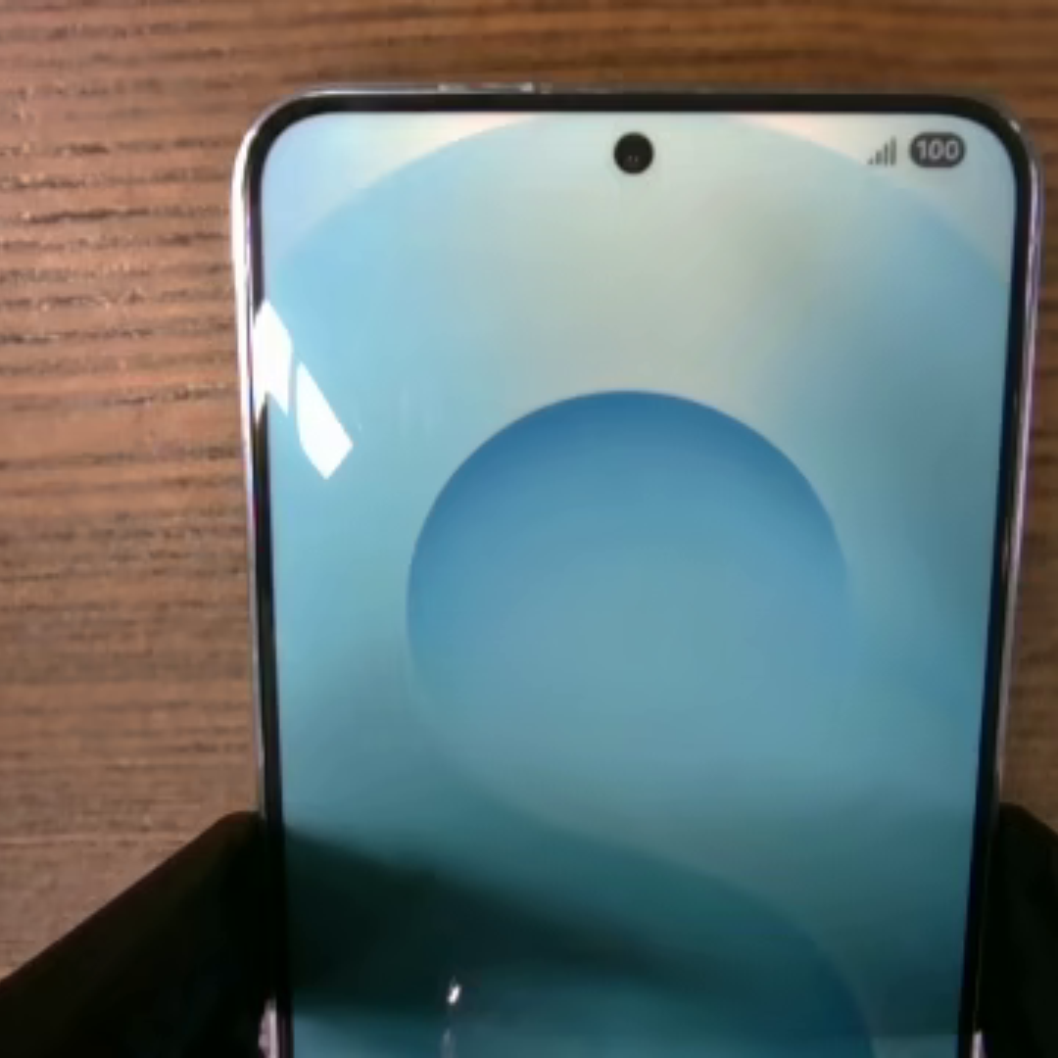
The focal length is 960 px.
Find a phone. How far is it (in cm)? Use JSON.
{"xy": [639, 312], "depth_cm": 8.2}
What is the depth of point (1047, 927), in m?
0.081
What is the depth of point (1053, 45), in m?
0.089
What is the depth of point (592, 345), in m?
0.083
